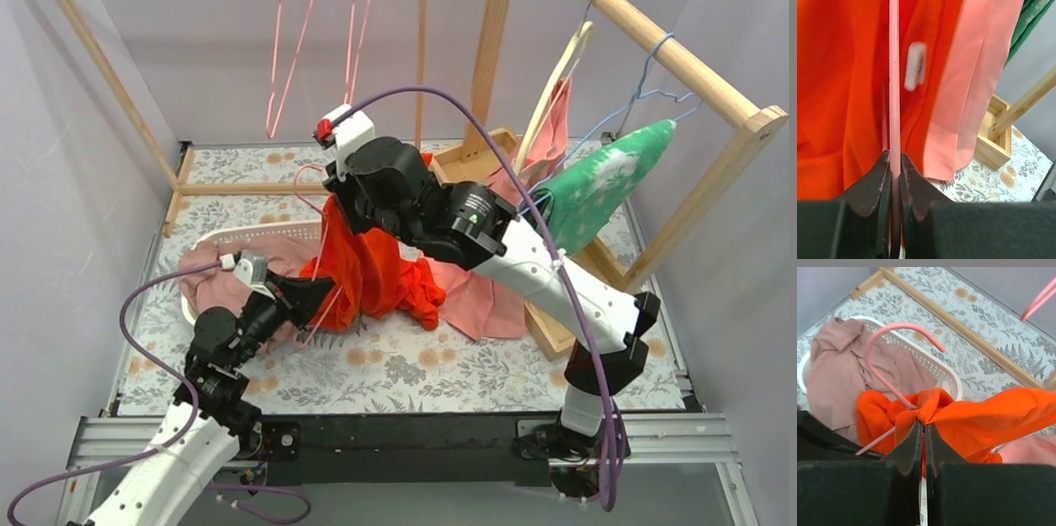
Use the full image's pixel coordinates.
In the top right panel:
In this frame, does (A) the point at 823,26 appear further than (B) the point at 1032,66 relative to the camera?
No

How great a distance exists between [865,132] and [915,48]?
56 mm

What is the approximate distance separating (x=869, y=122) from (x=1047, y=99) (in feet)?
2.402

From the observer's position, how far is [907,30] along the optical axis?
13.7 cm

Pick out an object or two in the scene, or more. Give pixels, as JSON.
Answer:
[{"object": "hanger", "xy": [894, 66]}]

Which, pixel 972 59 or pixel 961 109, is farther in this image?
pixel 961 109

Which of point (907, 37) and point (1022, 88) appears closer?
point (907, 37)

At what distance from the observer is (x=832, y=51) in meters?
0.157

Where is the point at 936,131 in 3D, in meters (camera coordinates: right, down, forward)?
(0.017, 0.004, 0.469)

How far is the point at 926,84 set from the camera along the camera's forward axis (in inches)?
5.90

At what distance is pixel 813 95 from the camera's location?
17.1 cm

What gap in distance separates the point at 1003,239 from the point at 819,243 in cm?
2.3

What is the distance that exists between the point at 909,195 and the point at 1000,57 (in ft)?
1.187

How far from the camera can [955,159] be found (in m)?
0.507

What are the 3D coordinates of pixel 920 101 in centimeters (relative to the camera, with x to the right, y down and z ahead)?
(-0.4, -1.7, 15.3)

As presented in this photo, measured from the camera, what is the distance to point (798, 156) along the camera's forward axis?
0.193 meters

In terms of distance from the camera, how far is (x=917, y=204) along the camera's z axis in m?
0.076

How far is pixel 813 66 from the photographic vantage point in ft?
0.524
